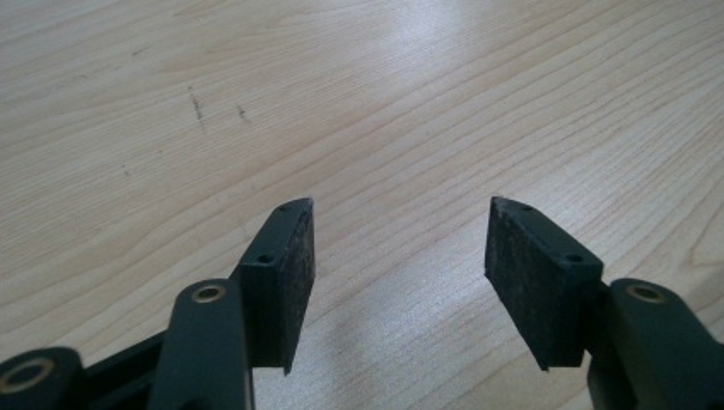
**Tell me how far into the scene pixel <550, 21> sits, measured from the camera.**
20.9cm or so.

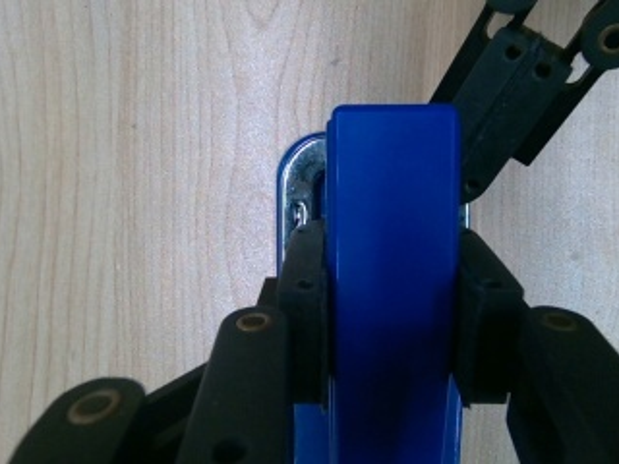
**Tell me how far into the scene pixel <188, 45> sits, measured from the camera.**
13.5cm or so.

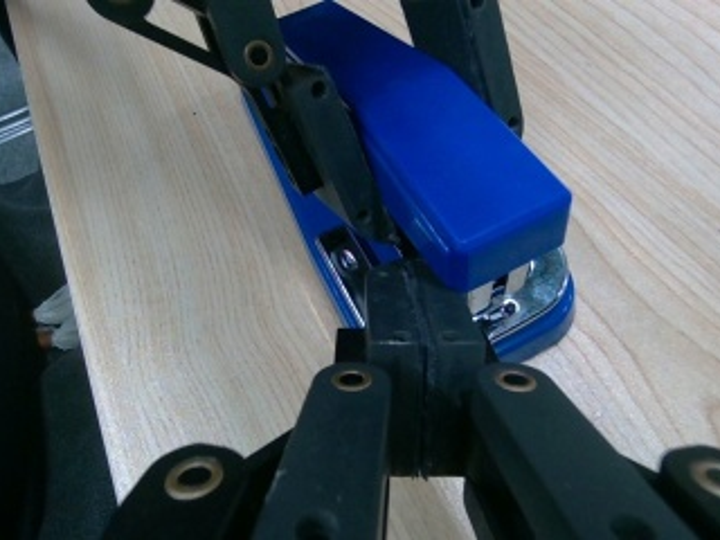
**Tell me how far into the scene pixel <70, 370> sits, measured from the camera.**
21.2cm or so.

